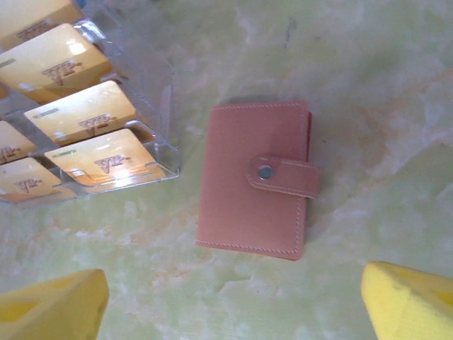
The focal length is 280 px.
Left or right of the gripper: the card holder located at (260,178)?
right
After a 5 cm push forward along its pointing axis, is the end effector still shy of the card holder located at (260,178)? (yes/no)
yes
